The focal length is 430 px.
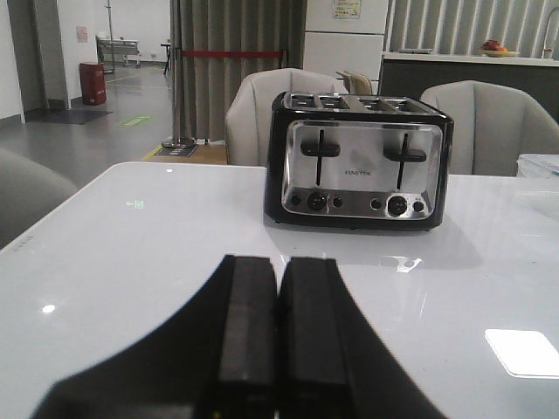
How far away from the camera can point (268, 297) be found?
9.7 cm

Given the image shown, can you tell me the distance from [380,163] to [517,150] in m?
0.983

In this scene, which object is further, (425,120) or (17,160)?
(17,160)

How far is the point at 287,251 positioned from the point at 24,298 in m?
0.303

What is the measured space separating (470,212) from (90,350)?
2.026 feet

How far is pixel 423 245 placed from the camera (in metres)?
0.606

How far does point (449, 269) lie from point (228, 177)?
1.533 feet

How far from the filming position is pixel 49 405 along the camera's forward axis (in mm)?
56

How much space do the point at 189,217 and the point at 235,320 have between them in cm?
59.4

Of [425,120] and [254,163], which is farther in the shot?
[254,163]

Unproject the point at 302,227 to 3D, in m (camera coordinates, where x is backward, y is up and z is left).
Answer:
(-0.648, -0.057, -0.034)

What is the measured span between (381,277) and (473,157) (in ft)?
3.443

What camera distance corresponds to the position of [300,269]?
0.107m

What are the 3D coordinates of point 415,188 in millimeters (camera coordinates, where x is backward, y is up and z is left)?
(-615, 2, -193)

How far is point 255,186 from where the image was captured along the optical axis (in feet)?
2.687

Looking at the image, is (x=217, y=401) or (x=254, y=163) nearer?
(x=217, y=401)

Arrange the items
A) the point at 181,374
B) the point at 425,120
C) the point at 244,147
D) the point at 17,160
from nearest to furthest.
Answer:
the point at 181,374 → the point at 425,120 → the point at 17,160 → the point at 244,147

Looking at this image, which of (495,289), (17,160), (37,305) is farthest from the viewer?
(17,160)

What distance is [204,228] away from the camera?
0.632 metres

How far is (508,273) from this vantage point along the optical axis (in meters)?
0.542

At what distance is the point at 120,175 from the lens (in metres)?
0.842

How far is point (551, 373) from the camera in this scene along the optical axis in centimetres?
37.5

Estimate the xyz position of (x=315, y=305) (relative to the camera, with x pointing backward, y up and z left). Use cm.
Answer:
(-9.2, -2.5, -0.8)
